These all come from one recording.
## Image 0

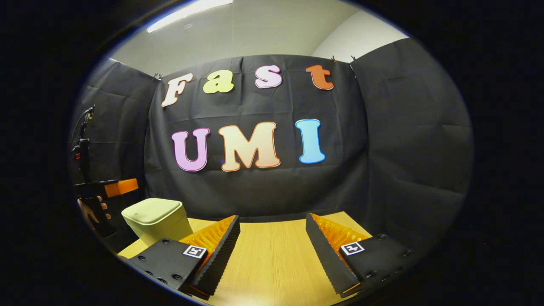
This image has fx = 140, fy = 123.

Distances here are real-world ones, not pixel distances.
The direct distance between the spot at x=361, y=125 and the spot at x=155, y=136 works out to 157.7 centimeters.
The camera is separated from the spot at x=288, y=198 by 86.1 centimeters.
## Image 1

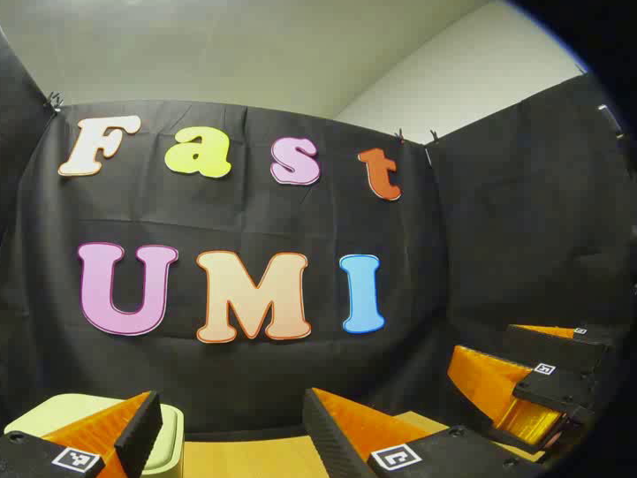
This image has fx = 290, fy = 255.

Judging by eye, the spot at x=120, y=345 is 55.7 centimeters from the camera.
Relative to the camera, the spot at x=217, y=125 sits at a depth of 92.5 centimeters.
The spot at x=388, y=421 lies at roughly 10.0 centimeters from the camera.
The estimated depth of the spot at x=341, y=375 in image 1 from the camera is 78.7 centimeters.
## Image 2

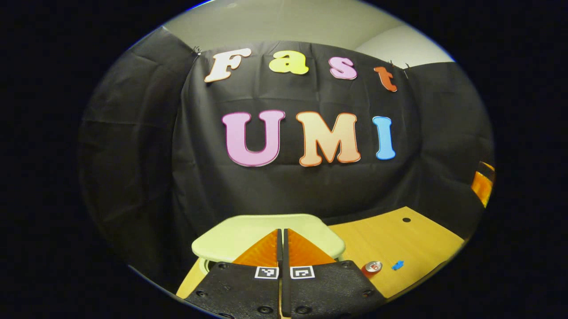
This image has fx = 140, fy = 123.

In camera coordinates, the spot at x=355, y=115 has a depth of 65.1 centimeters.
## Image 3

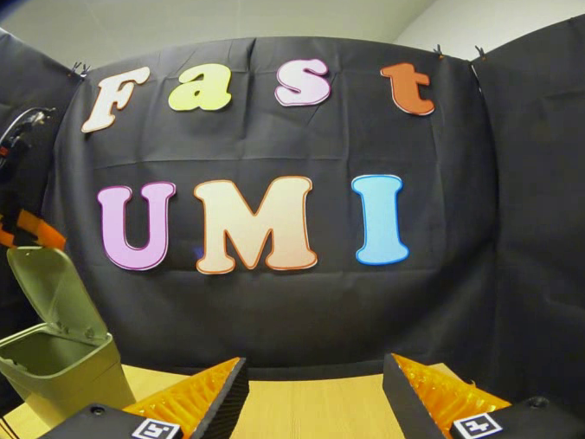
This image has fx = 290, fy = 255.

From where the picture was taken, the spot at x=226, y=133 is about 91.1 centimeters away.
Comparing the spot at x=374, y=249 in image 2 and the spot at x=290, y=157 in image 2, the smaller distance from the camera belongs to the spot at x=374, y=249 in image 2.
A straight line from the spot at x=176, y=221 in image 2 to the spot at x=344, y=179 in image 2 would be 99.7 centimeters long.
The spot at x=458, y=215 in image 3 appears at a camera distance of 86.8 centimeters.
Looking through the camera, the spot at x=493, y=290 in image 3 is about 84.0 centimeters away.
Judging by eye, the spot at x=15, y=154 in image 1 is 46.1 centimeters from the camera.
